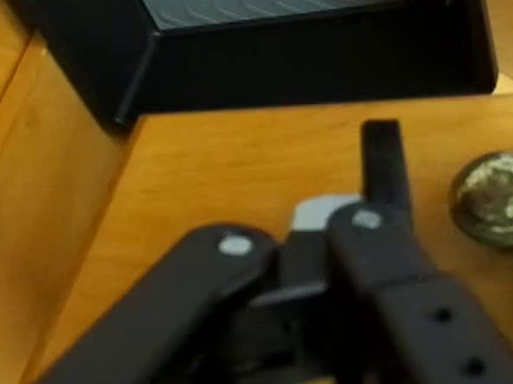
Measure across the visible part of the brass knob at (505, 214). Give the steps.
Physical size ≈ 1.9 cm
Endpoints: (505, 152), (505, 248)
Apparent size = 248 − 152 = 96 px
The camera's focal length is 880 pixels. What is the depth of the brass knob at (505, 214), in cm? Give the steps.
Depth = focal length × physical size ÷ apparent size = 880 × 1.9 ÷ 96 = 17.4 cm
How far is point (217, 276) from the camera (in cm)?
11.2
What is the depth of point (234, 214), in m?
0.197
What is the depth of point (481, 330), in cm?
9.5
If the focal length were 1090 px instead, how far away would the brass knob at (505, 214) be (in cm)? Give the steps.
Depth = focal length × physical size ÷ apparent size = 1090 × 1.9 ÷ 96 = 21.6 cm
